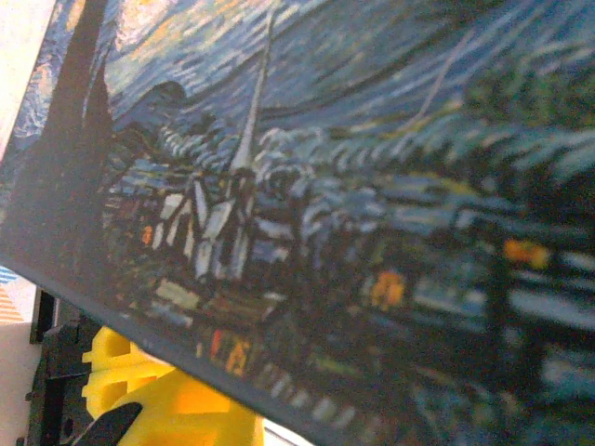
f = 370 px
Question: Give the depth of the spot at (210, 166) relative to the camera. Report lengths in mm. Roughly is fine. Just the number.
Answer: 70

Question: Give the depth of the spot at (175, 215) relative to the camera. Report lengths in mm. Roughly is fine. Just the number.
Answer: 74

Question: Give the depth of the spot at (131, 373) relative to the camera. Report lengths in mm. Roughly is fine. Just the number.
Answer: 116

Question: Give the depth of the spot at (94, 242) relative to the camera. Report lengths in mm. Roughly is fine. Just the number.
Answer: 86

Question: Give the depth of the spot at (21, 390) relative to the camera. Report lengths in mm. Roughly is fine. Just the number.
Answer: 139

